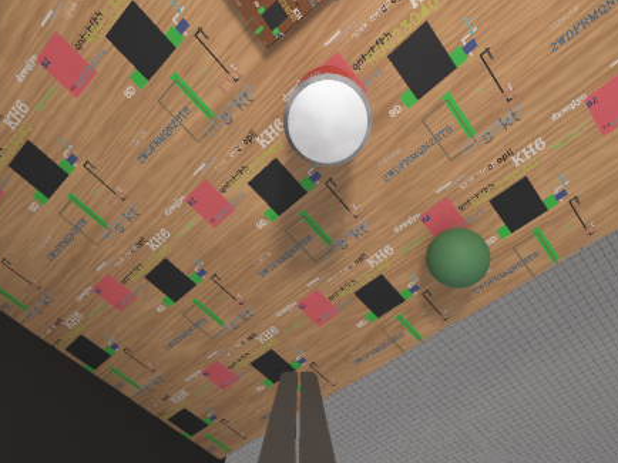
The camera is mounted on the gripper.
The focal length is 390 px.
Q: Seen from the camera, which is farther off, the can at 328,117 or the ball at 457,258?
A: ball
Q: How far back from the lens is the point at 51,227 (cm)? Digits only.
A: 47.6
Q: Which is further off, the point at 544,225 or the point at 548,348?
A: point at 548,348
